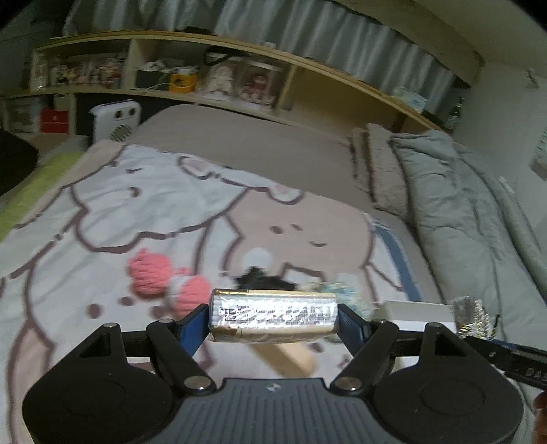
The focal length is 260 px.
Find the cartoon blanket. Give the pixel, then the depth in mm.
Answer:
(103, 212), 346 mm

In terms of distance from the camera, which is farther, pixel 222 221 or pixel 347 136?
pixel 347 136

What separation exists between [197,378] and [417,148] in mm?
874

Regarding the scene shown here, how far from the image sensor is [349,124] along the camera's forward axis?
1180 mm

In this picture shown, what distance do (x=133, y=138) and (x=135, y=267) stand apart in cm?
49.0

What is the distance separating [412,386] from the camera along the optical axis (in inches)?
2.09

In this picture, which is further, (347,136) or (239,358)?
(347,136)

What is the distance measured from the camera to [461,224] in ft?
1.909

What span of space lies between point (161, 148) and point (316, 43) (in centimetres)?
98.1

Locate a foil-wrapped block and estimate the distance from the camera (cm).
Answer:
(274,316), 12.5 cm

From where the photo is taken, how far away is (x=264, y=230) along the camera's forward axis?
455 mm

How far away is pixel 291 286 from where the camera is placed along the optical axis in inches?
12.50

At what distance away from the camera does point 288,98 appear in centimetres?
112.1

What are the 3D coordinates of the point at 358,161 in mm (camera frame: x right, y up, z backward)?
(325, 337, -891)

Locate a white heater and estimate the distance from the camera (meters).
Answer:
(115, 120), 0.762 meters

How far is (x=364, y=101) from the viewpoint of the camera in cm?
109.1

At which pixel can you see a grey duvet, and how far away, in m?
(462,212), 0.604 m

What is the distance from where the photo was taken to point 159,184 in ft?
1.479

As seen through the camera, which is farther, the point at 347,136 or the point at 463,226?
the point at 347,136

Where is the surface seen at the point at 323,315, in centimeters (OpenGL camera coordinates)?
(2.7, -3.5, -13.1)

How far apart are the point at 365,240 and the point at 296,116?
83.2cm
